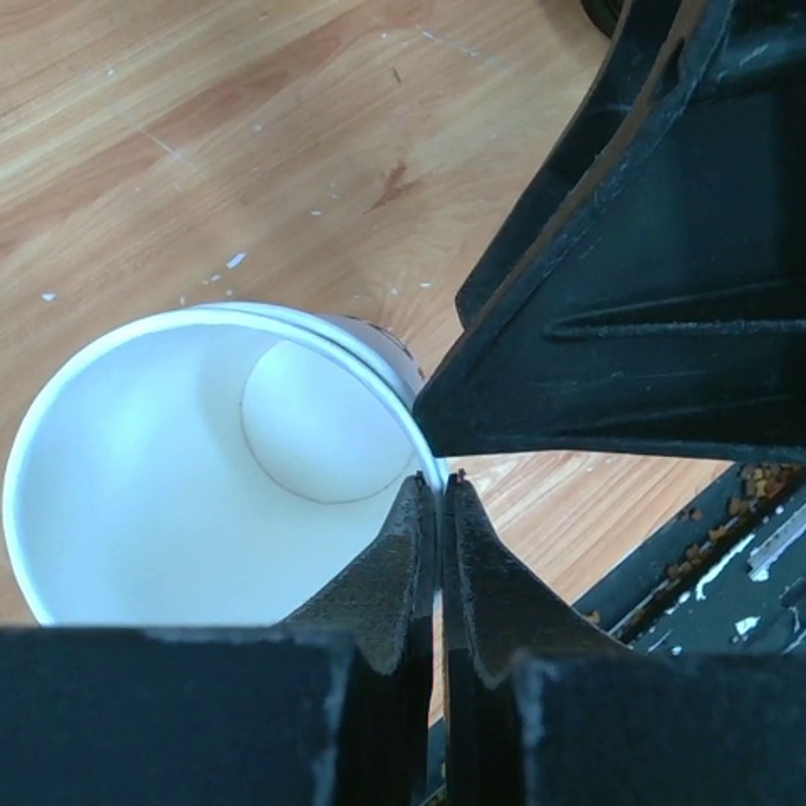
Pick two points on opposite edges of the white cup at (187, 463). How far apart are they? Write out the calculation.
Actual span ≈ 8.2 cm
Opposite edges: (9, 463), (442, 463)
Apparent span = 442 − 9 = 433 px
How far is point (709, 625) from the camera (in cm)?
36.6
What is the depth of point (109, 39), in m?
0.275
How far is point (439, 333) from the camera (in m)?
0.318
